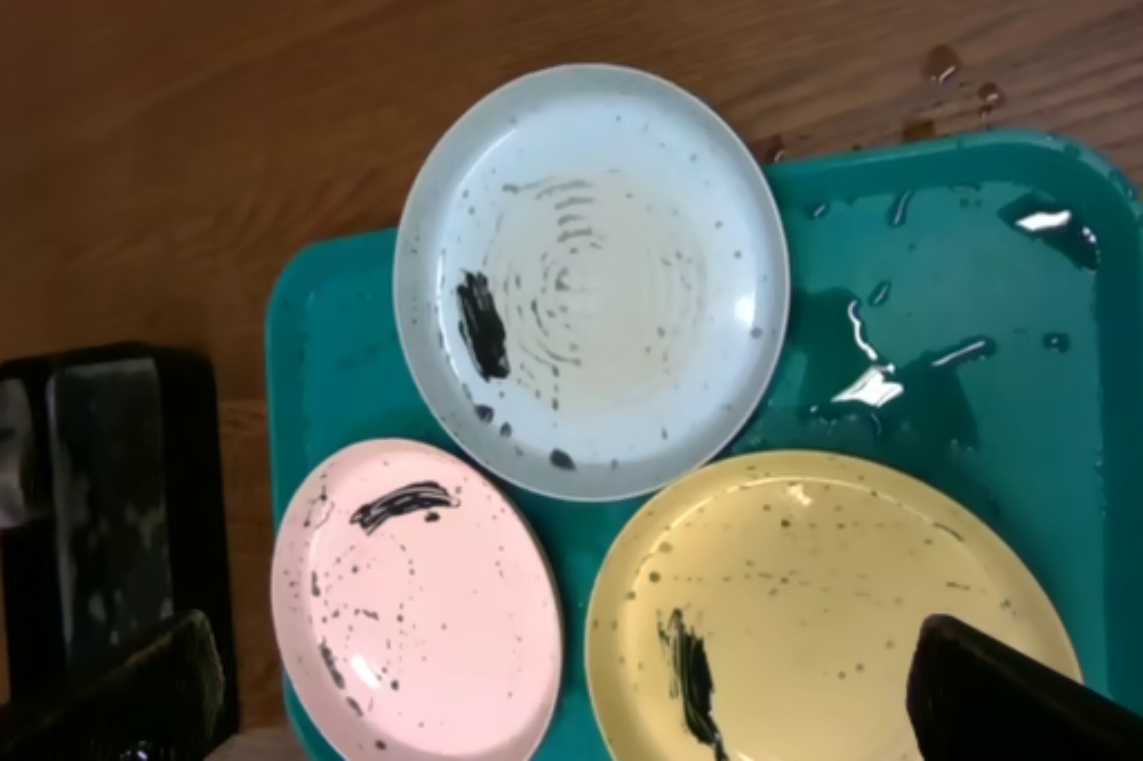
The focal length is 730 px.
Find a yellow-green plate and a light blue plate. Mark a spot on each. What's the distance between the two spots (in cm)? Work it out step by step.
Yellow-green plate: pixel (833, 625), depth ≈ 29.4 cm
Light blue plate: pixel (594, 280), depth ≈ 32.6 cm
Offset in the image plane ≈ 17.4 cm
Depth offset = 32.6 - 29.4 = 3.2 cm
Total distance = √(offset in the image plane² + depth offset²) = √(17.4² + 3.2²) = 17.7 cm
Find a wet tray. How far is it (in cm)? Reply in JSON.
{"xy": [969, 280], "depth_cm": 27.2}
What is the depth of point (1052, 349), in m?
0.261
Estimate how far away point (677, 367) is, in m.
0.315
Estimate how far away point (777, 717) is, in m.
0.305
